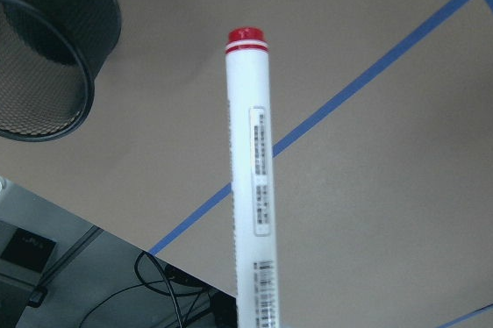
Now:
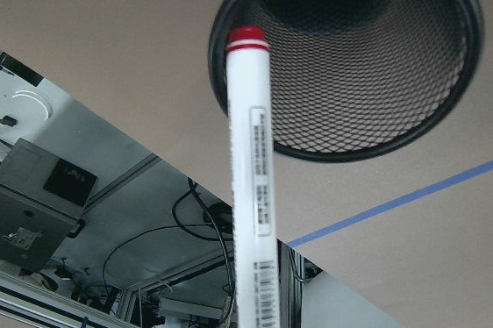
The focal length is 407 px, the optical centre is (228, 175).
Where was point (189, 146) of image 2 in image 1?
[28, 168]
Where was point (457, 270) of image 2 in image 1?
[300, 261]
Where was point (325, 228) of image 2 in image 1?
[171, 233]
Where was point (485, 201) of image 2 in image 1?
[282, 190]
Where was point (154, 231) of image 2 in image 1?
[121, 293]
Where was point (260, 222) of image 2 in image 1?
moved
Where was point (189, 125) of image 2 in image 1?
[21, 151]
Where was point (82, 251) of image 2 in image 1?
[52, 323]
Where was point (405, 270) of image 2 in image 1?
hidden
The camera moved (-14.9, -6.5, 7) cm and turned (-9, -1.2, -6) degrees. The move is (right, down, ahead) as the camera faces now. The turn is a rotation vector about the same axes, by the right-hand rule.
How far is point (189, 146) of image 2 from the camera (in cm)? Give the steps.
Same point in image 1: (28, 168)
Lens distortion: small
Corrected for the turn = (28, 168) rotated by (9, 1.2, 6) degrees = (40, 83)
Shift in x = 40 - 189 = -149 px
Pixels from centre = 40 - 228 = -188 px
Depth = (focal length × move right - pixels from centre × move ahead) / shift = (407 × (-14.9) - (-188) × 7) / (-149) = (-6064.3 - (-1316)) / (-149) = -4748.3 / (-149) = 31.9 cm
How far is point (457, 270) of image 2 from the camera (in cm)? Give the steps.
Same point in image 1: (300, 261)
Lens distortion: small
Corrected for the turn = (300, 261) rotated by (9, 1.2, 6) degrees = (301, 203)
Shift in x = 301 - 457 = -156 px
Pixels from centre = 301 - 228 = 73 px
Depth = (focal length × move right - pixels from centre × move ahead) / shift = (407 × (-14.9) - 73 × 7) / (-156) = (-6064.3 - 511) / (-156) = -6575.3 / (-156) = 42.1 cm
